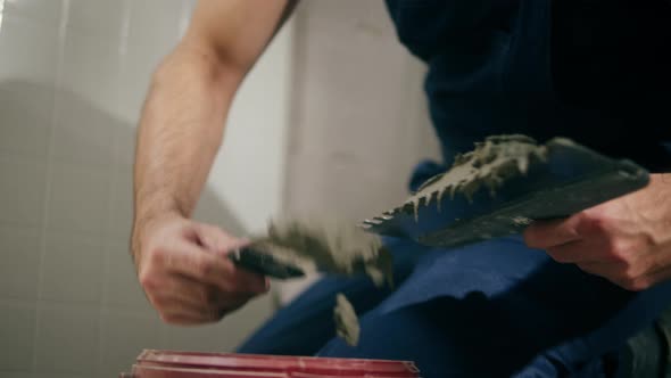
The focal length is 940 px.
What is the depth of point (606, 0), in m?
1.179
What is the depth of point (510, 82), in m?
1.198
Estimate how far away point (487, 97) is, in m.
1.245
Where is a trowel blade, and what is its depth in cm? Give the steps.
Pixel: (515, 198)
Opposite edges: (367, 230), (643, 169)
Span in the image = √((643 - 367)² + (230 - 169)²) = 283 px
Physical span ≈ 26.0 cm
Depth = focal length × physical span / span in the image = 940 × 26.0 / 283 = 86.4 cm
